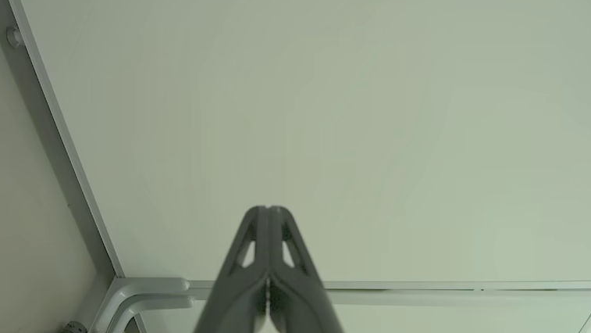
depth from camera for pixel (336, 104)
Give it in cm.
~65.6 cm

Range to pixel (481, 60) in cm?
~60.6 cm

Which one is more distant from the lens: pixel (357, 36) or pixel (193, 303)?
Pixel (193, 303)

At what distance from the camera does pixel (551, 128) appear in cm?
~66.9 cm

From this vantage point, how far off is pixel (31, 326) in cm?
~65.3 cm

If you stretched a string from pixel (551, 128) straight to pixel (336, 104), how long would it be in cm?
~35.5 cm

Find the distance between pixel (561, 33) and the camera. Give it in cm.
~58.7 cm

